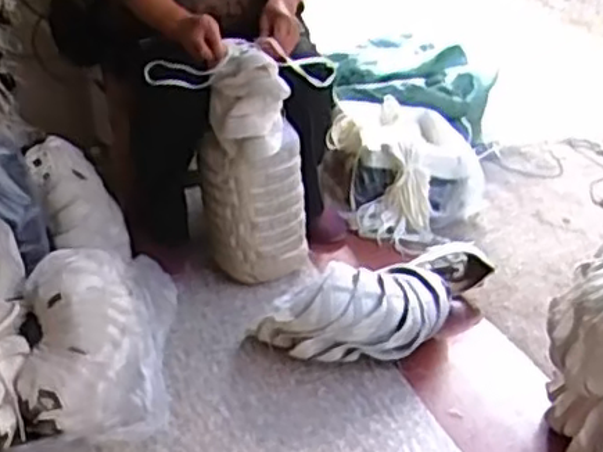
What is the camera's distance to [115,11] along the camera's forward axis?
1.670 meters

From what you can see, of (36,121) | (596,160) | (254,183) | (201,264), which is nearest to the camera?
(254,183)

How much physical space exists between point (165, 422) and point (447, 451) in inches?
16.85

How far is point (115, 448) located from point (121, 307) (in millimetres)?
221

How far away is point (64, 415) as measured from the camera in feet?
3.954

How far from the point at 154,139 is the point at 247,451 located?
69.7cm

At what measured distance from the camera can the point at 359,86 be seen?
2.190m

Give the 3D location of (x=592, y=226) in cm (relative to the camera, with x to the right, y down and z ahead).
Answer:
(70.9, 0.2, 199.2)

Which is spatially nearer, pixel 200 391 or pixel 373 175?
pixel 200 391

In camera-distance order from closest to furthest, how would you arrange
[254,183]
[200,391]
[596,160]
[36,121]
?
[200,391]
[254,183]
[36,121]
[596,160]

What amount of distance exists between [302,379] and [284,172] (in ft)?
1.312

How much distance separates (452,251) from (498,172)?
0.693m

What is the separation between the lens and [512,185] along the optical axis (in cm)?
223.6

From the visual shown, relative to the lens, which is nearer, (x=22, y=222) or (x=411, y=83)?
(x=22, y=222)

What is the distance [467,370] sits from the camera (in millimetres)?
1400

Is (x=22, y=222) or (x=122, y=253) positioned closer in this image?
(x=22, y=222)

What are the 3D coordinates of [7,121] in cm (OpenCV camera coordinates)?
(-66.3, -23.6, 187.5)

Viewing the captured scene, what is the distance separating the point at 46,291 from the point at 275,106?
506mm

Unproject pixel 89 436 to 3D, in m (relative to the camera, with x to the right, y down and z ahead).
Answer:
(-0.310, 0.307, 1.213)

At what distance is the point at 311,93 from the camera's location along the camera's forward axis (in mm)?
1561

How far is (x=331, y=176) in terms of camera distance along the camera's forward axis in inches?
77.77

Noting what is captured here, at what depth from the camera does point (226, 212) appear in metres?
1.546

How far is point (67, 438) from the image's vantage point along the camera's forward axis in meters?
1.213
